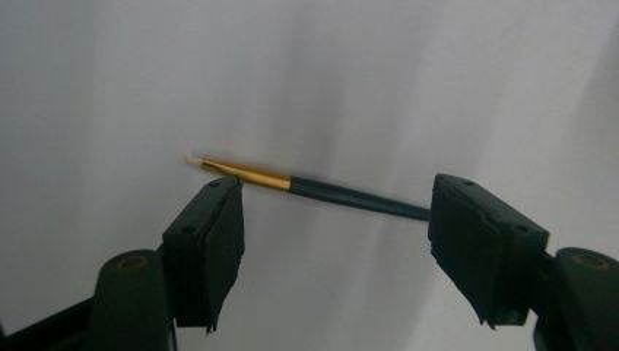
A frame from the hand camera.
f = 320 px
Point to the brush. [307, 185]
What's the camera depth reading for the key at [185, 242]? Not in view.
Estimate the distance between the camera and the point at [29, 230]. 126 millimeters.
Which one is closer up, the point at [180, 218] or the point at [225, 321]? The point at [180, 218].
